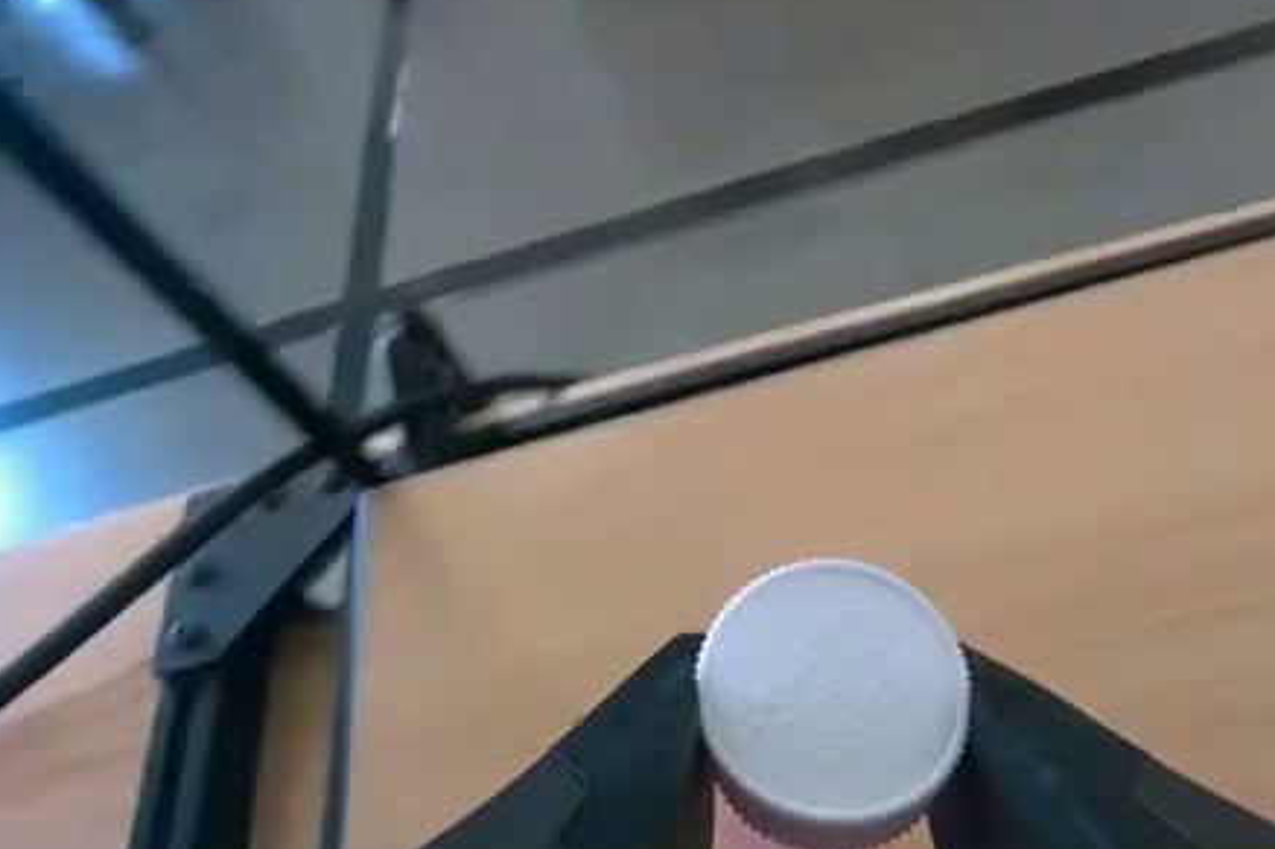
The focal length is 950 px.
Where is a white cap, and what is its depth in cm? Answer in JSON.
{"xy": [830, 660], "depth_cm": 9.1}
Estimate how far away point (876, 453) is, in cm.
21.0
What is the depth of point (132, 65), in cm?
246.5
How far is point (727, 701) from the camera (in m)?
0.09
